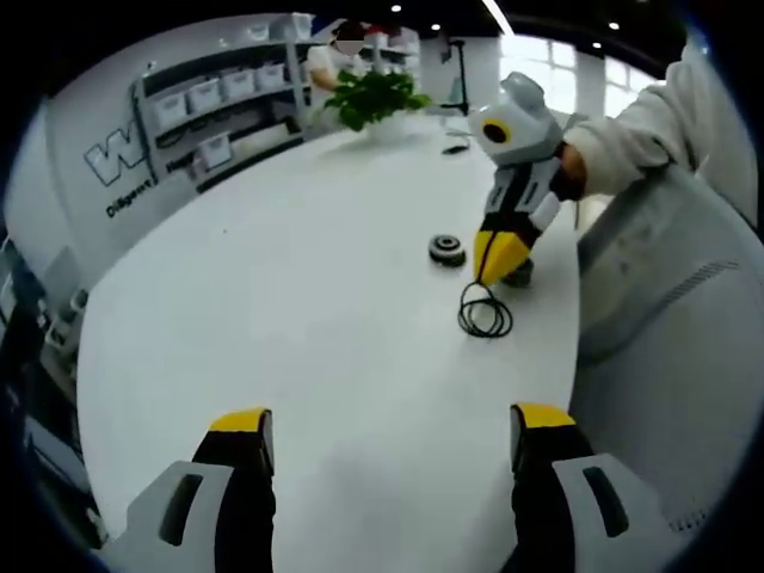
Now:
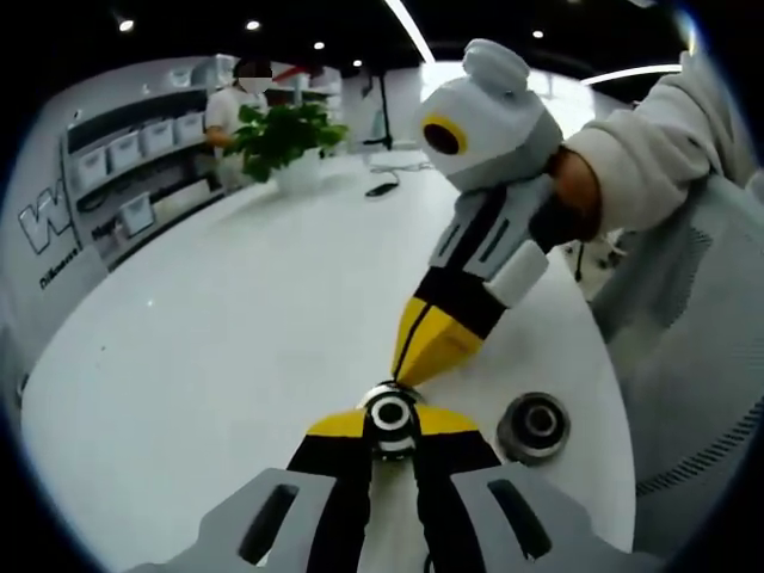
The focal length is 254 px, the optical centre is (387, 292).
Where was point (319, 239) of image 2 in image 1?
[407, 176]
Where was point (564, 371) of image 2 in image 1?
[542, 258]
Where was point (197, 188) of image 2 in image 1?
[276, 130]
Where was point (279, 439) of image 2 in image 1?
[386, 256]
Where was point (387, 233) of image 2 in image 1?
[455, 179]
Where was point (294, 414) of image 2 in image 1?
[395, 248]
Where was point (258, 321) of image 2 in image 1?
[371, 212]
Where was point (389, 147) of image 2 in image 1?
[465, 113]
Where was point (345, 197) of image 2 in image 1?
[425, 152]
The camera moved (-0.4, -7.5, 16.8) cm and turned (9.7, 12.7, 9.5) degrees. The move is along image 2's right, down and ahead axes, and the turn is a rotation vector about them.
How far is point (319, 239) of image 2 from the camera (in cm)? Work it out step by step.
Match in image 1: (407, 176)
Lens distortion: too large to triangulate
Estimated depth ≈ 36.2 cm
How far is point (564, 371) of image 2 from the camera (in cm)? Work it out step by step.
Match in image 1: (542, 258)
Lens distortion: too large to triangulate
Estimated depth ≈ 14.4 cm
